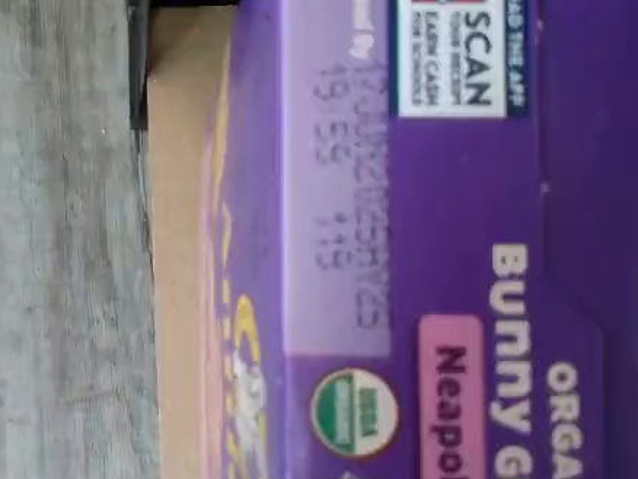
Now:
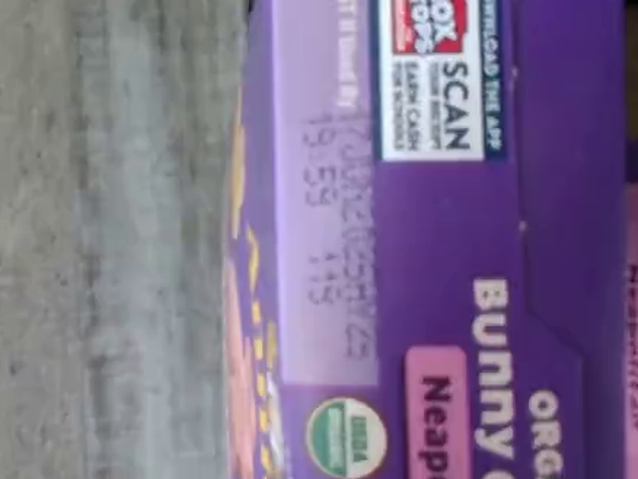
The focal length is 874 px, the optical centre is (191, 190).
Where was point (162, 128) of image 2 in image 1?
[33, 131]
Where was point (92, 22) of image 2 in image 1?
out of view
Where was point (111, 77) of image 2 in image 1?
out of view
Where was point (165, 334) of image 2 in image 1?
[32, 358]
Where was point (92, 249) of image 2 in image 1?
out of view
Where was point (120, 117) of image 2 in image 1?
out of view
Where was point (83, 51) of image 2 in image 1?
out of view
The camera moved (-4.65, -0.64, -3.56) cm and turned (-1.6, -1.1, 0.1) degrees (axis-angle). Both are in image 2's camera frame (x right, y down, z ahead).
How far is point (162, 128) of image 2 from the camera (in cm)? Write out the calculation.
In image 1: (33, 131)
Lens distortion: small
Corrected for the turn = (33, 131) rotated by (1.6, 1.1, -0.1) degrees = (50, 107)
Disparity in x = 50 - 162 = -112 px
Pixels from centre = 50 - 191 = -141 px
Depth = (focal length · move right - pixels from centre · move ahead) / disparity = (874 · (-4.65) - (-141) · (-3.56)) / (-112) = (-4064.1 - 501.96) / (-112) = -4566.06 / (-112) = 40.8 cm
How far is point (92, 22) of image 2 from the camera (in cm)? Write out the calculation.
In image 1: out of view, so can't triangulate
Estimated depth ≈ 41.0 cm
